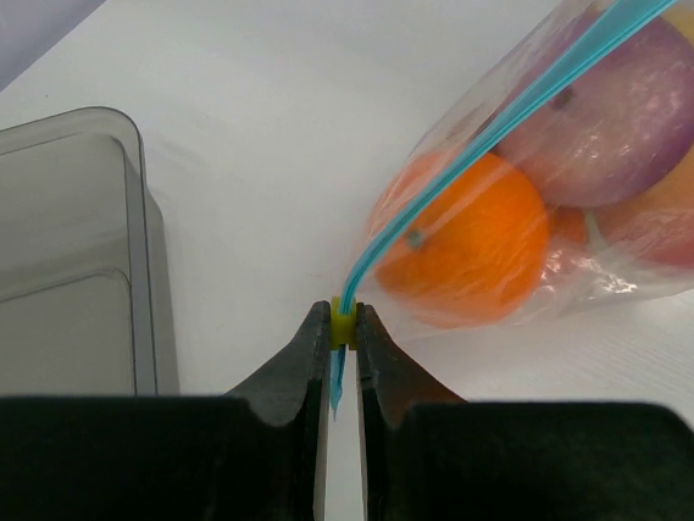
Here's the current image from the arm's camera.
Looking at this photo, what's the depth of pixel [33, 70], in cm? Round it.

47 cm.

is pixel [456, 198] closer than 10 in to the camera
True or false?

True.

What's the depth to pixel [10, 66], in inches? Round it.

18 in.

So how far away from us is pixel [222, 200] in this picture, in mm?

369 mm.

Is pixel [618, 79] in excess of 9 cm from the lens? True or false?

True.

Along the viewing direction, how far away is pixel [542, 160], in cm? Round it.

19 cm.

